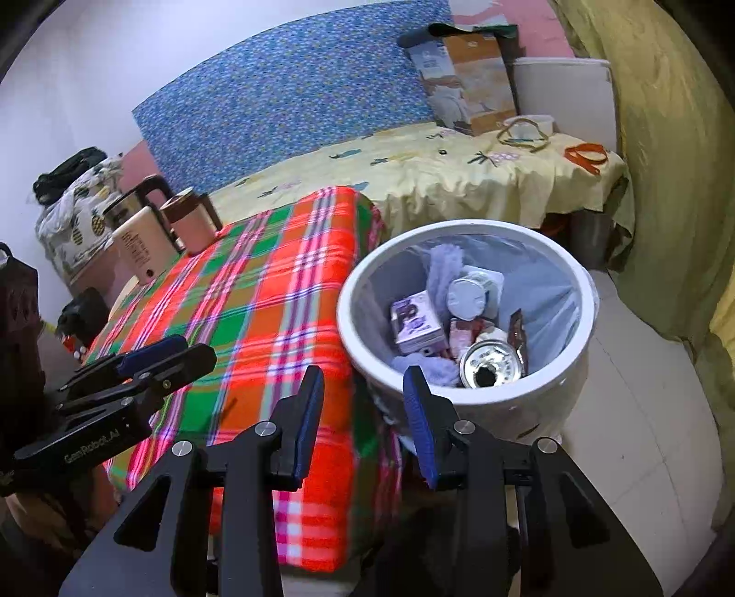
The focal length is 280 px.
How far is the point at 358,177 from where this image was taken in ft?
2.76

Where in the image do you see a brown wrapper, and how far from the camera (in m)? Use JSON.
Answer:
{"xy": [516, 331], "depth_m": 0.272}

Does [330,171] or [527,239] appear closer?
[527,239]

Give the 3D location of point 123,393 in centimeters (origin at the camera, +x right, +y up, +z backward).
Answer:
(-11.2, -4.2, -9.4)

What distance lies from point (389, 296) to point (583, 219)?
0.88m

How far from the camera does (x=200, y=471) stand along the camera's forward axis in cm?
6.1

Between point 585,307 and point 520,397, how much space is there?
103 mm

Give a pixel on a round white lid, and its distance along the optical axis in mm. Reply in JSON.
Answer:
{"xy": [468, 299], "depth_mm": 296}

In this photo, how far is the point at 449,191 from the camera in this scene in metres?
0.63

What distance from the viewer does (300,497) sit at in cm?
14.4

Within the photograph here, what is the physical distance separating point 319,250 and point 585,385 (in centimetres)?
73.2

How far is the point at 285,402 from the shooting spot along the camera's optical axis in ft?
0.31

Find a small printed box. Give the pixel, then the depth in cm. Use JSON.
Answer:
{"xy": [415, 323], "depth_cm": 30.0}

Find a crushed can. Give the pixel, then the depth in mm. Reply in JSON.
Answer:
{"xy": [491, 364], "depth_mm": 189}

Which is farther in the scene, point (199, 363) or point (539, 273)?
point (539, 273)

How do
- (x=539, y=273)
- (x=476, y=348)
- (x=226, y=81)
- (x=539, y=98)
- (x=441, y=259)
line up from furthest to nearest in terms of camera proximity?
(x=226, y=81) → (x=539, y=98) → (x=441, y=259) → (x=539, y=273) → (x=476, y=348)

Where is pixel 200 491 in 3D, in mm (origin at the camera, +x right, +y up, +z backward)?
(-45, -53, -57)

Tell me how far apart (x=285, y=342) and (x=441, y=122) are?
4.910 ft

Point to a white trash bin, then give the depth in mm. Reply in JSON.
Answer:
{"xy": [459, 225], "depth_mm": 317}

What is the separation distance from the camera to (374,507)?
0.642 ft

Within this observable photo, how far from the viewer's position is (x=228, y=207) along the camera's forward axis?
3.539ft

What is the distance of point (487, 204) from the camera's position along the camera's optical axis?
2.079 feet
